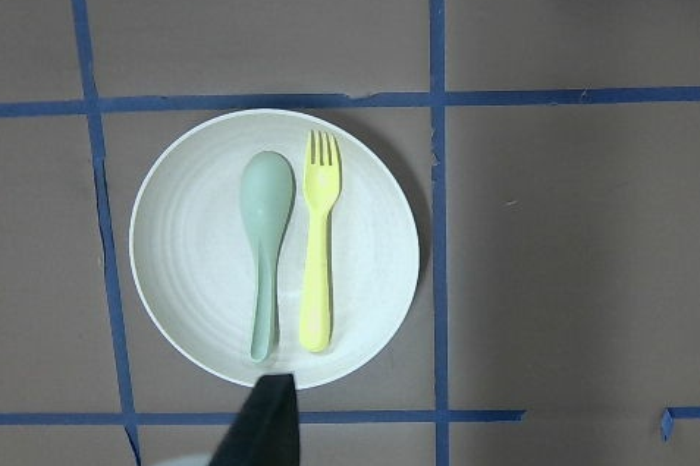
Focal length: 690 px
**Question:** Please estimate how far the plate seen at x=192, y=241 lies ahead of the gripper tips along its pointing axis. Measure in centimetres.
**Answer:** 32.7 centimetres

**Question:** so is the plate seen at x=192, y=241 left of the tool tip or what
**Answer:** yes

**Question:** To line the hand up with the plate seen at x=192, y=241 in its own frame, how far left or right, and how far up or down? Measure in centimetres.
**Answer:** left: 20.5 centimetres and down: 4.4 centimetres

